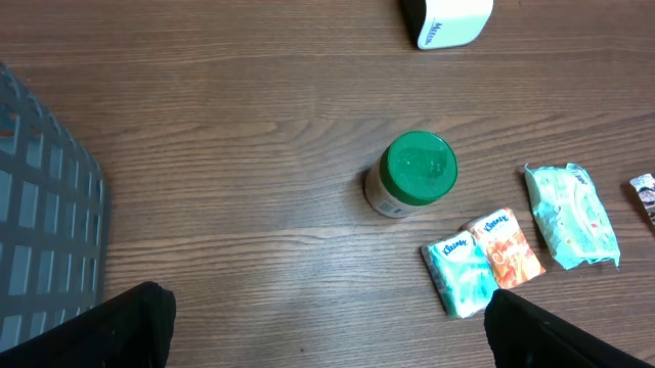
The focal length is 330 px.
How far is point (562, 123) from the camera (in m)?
0.428
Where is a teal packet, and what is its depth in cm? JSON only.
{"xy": [455, 260], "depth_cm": 32.8}
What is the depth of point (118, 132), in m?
0.350
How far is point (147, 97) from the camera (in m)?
0.365
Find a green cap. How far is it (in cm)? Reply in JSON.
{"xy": [420, 159], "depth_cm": 29.2}
